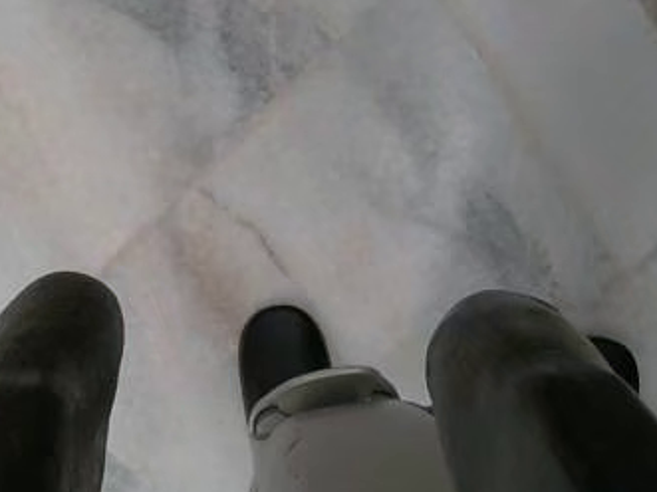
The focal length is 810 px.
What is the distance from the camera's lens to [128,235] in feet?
1.96

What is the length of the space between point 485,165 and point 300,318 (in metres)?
0.18

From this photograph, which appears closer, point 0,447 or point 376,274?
point 0,447

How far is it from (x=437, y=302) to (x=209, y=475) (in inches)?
8.64

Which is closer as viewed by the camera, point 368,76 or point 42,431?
point 42,431

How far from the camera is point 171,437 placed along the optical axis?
0.60 m

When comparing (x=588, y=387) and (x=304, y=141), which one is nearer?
(x=588, y=387)

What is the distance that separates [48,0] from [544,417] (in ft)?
1.98

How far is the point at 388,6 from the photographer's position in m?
0.62

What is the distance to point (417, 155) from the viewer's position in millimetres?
625

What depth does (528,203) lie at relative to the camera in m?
0.63

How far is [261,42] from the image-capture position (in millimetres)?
611

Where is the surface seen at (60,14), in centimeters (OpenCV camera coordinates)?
(-20.4, -17.7, 59.4)

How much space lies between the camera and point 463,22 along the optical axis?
0.63m

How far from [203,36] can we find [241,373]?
25.6cm

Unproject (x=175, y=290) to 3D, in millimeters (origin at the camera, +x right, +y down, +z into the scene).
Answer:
(-117, 33, 601)

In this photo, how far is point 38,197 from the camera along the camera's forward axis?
59.1cm

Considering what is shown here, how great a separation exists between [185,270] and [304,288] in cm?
9.2

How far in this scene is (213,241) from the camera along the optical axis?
605 mm

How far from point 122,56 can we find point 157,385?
25.3cm

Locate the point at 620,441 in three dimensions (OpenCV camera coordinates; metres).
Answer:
(0.025, 0.017, 0.071)
